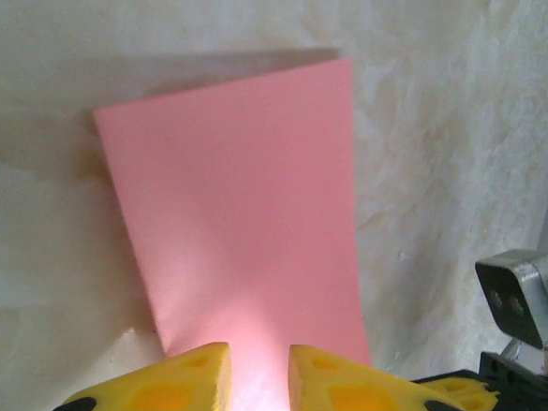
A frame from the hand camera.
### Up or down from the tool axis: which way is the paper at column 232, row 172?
Up

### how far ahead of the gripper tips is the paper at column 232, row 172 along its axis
About 3.8 cm

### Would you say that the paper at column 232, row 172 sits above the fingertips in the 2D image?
Yes

